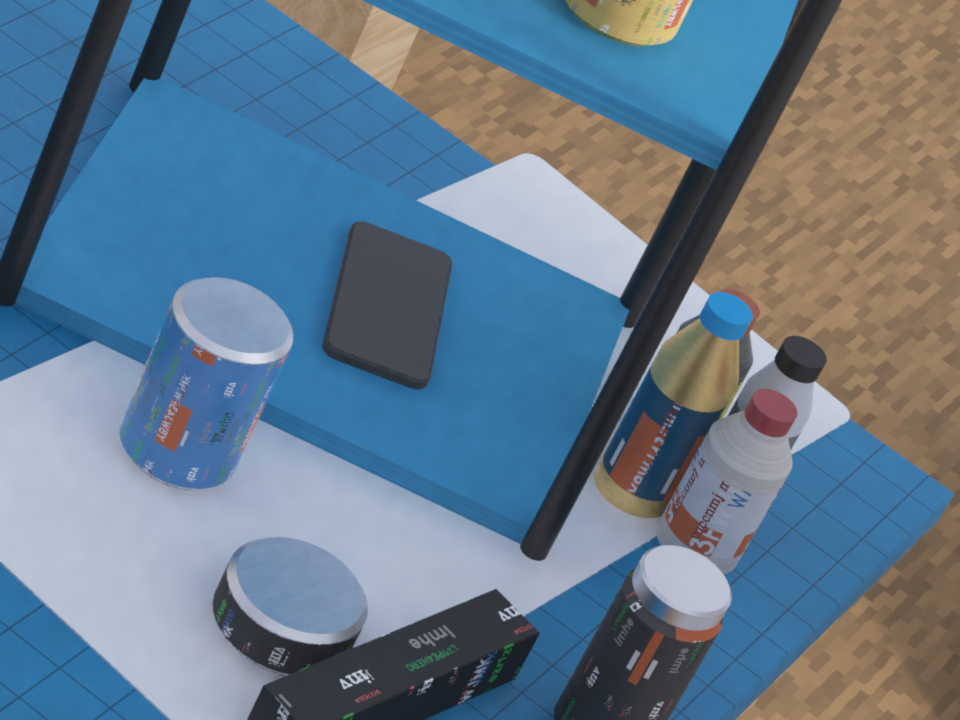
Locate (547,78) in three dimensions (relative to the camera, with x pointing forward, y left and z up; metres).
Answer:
(2.027, -0.038, 0.159)

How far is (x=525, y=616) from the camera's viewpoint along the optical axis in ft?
7.08

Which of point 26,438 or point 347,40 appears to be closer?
point 26,438

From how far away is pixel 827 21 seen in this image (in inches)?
77.16

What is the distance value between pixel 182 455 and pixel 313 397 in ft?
0.45

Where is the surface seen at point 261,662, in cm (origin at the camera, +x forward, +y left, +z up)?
(202.6, 12.3, -17.1)

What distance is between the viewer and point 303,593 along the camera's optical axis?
6.694ft

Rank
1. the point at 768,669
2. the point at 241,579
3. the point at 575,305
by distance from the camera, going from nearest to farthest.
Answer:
the point at 241,579 < the point at 768,669 < the point at 575,305

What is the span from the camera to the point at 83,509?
6.820 ft

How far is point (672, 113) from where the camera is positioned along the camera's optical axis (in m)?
2.03

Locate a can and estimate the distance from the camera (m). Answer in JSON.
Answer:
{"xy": [205, 383], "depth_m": 2.071}

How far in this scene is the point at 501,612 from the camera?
6.837ft

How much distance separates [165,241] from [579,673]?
1.381 ft

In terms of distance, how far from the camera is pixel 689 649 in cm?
201.9

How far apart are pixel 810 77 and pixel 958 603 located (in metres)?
0.90

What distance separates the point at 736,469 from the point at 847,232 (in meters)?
1.88

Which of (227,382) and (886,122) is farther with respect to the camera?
(886,122)

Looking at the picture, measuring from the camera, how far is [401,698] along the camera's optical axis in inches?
78.94
